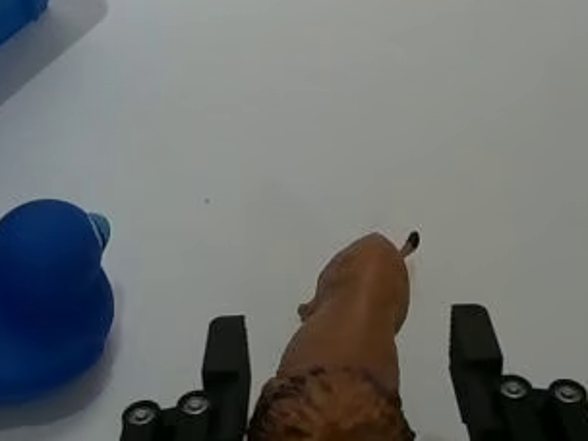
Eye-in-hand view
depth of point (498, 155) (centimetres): 30
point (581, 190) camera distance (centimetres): 29
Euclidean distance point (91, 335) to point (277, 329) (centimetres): 6
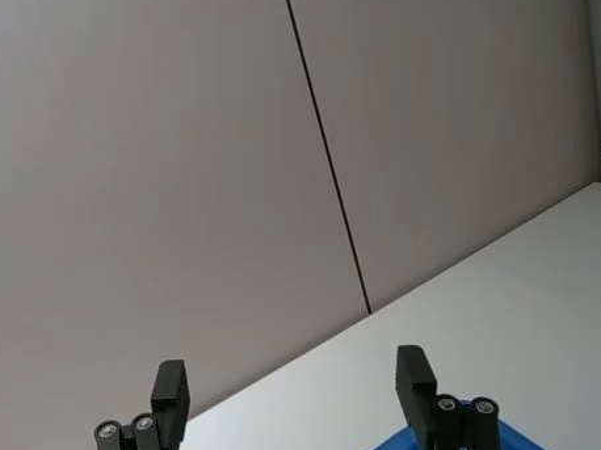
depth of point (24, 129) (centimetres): 39
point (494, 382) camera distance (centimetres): 48
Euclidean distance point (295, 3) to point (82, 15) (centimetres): 20
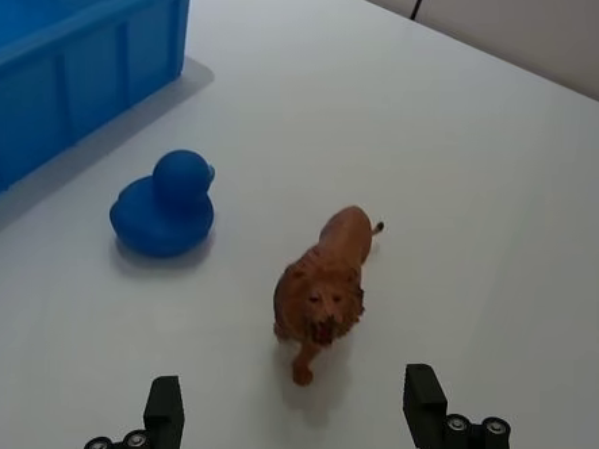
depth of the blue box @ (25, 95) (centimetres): 24
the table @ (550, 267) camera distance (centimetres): 32
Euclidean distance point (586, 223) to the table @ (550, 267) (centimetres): 6
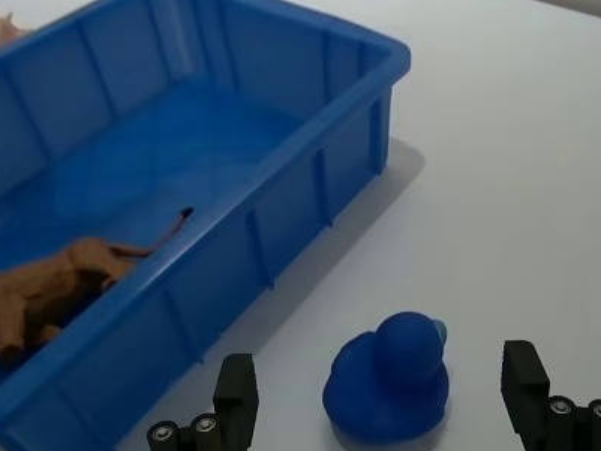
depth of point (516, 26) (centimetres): 43
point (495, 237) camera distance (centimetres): 29
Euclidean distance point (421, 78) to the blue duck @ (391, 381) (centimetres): 24
